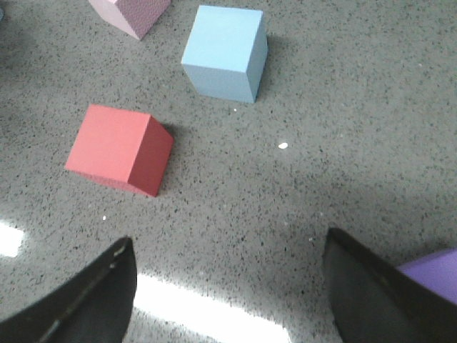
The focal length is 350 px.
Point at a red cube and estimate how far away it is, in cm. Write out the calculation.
Location: (120, 149)
Edges: (77, 135), (167, 161)
Size in the image = √((167 - 77)² + (161 - 135)²) = 94 px
Real size ≈ 8.2 cm
Distance from the camera = focal length · real size / size in the image = 350 · 8.2 / 94 = 30.5 cm
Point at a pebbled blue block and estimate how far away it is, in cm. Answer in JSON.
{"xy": [226, 52], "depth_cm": 29.7}
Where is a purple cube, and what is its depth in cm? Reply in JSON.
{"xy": [432, 274], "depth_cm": 22.2}
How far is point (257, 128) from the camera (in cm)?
33.9
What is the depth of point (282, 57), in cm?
35.7
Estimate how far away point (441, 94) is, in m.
0.316
